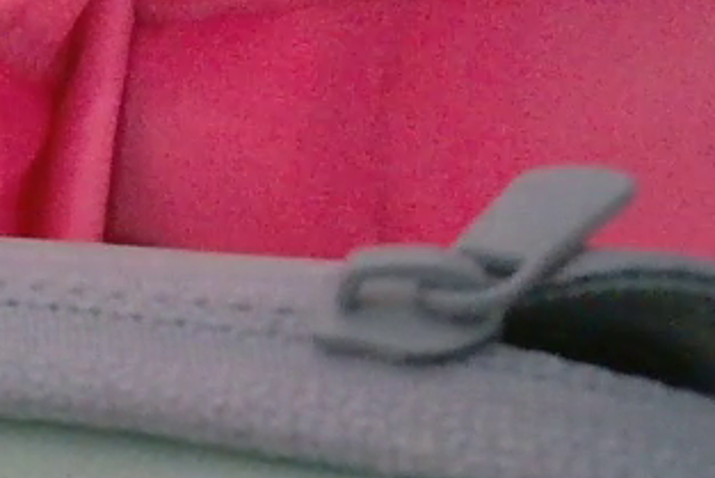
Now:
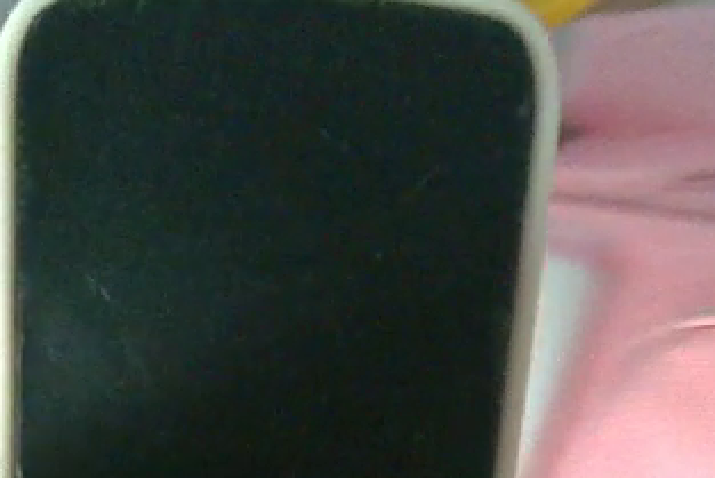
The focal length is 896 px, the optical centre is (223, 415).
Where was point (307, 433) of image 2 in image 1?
moved
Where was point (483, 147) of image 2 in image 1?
moved
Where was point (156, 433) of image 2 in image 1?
moved
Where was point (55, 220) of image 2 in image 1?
moved
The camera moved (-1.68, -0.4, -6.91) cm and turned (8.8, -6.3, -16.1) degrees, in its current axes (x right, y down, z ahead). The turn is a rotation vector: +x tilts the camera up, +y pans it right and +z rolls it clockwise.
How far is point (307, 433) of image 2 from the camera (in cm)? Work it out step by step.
Match in image 1: it moved, so can't triangulate
Estimated depth ≈ 6.9 cm
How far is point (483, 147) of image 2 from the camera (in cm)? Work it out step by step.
Match in image 1: it moved, so can't triangulate
Estimated depth ≈ 6.6 cm
